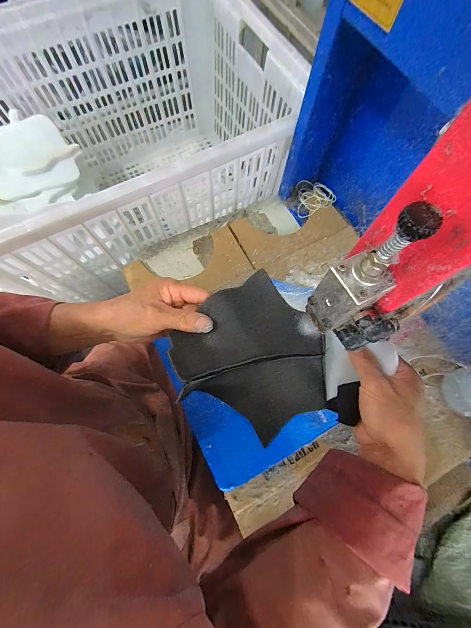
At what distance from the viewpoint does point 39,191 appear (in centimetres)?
61.0

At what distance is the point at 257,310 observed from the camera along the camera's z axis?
307 mm

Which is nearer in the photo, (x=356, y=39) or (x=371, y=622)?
(x=371, y=622)

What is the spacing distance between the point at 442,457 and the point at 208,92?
3.585 feet

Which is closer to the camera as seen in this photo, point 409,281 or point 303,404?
point 409,281

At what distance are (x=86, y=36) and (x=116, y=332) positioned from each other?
0.780 metres

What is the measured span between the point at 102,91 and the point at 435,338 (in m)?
1.034

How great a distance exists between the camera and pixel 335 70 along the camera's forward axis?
0.386 metres

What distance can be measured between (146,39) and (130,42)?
0.142ft

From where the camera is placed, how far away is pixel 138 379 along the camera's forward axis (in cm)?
51.7

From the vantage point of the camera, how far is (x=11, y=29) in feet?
1.881

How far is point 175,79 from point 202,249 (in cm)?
61.0

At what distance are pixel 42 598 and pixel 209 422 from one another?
0.988 feet

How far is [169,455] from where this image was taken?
40.9 cm

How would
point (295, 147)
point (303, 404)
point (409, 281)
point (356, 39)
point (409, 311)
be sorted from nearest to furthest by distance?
point (409, 281) < point (409, 311) < point (303, 404) < point (356, 39) < point (295, 147)

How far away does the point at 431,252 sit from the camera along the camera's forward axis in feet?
0.507

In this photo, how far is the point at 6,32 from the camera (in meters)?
0.580

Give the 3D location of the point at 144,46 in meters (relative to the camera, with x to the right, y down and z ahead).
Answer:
(-0.240, -0.702, 0.703)

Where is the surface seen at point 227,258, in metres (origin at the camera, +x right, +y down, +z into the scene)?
(-0.017, -0.114, 0.547)

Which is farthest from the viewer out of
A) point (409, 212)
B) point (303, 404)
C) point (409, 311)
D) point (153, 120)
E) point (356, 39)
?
point (153, 120)

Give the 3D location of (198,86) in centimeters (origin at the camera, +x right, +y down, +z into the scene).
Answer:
(-11.3, -69.3, 81.4)

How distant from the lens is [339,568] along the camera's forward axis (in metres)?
0.195

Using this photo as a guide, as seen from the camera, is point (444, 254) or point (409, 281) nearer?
point (444, 254)
